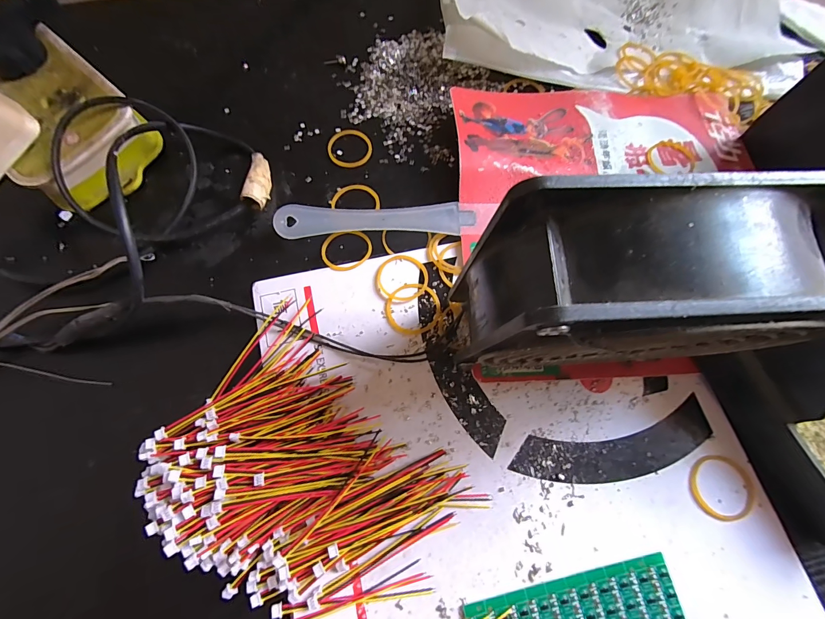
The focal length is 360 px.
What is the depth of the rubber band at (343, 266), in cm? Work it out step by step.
Edges: (320, 250), (373, 250)
True size ≈ 3.2 cm
Apparent size = 373 - 320 = 53 px
Distance = focal length * true size / apparent size = 360 * 3.2 / 53 = 21.7 cm
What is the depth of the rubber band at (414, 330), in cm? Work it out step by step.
Edges: (384, 310), (442, 310)
True size ≈ 3.4 cm
Apparent size = 442 - 384 = 58 px
Distance = focal length * true size / apparent size = 360 * 3.4 / 58 = 21.1 cm
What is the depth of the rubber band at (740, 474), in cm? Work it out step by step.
Edges: (688, 488), (756, 488)
True size ≈ 3.5 cm
Apparent size = 756 - 688 = 68 px
Distance = focal length * true size / apparent size = 360 * 3.5 / 68 = 18.5 cm
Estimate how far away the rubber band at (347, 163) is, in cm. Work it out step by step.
Edges: (326, 148), (373, 148)
True size ≈ 3.2 cm
Apparent size = 373 - 326 = 47 px
Distance = focal length * true size / apparent size = 360 * 3.2 / 47 = 24.5 cm
